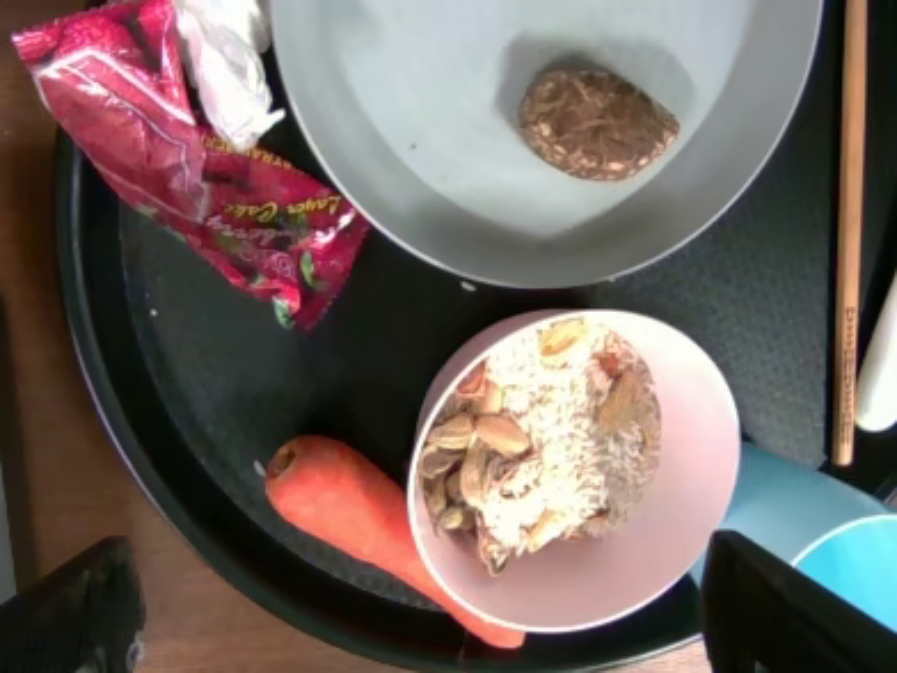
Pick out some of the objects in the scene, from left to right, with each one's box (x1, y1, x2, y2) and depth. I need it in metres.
- orange carrot: [265, 437, 524, 648]; 0.251 m
- pink bowl: [407, 309, 741, 632]; 0.278 m
- brown round food piece: [519, 69, 680, 181]; 0.243 m

